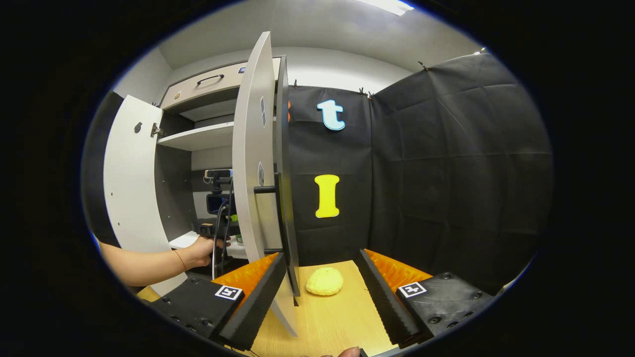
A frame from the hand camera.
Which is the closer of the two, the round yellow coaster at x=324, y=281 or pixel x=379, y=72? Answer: Should be the round yellow coaster at x=324, y=281.
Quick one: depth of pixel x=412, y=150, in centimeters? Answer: 83.4 cm.
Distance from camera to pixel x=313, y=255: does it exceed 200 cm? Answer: no
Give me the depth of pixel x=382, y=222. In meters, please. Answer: The depth is 1.089 m.
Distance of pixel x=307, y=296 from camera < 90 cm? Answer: yes
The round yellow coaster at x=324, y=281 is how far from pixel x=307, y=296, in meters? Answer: The distance is about 0.125 m.
